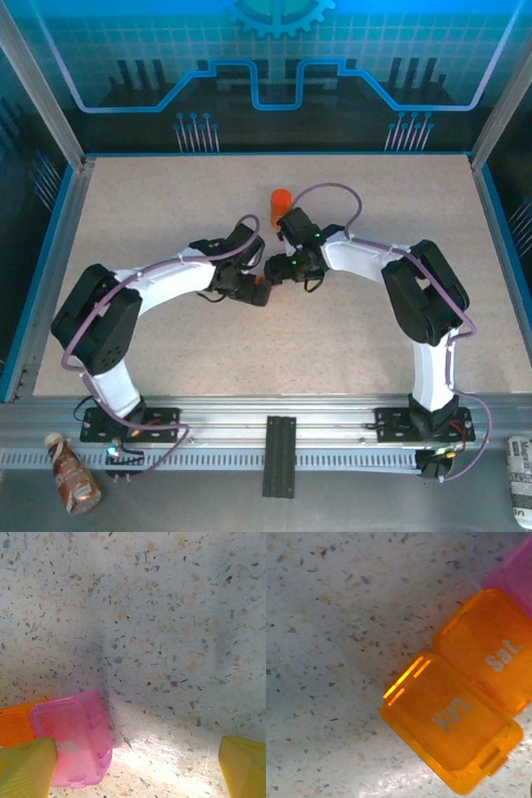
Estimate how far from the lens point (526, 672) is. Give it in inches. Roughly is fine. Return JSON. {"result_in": 4}
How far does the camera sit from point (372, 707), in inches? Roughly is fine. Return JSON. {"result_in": 5}
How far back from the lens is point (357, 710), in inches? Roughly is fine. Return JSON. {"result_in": 5}
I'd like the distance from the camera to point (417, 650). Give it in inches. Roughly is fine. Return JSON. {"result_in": 5}
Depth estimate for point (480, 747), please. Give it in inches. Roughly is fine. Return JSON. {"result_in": 4}
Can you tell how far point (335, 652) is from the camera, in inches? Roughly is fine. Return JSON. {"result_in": 5}
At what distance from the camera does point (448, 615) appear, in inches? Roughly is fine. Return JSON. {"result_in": 5}
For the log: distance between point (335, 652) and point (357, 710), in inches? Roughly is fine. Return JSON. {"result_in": 1}
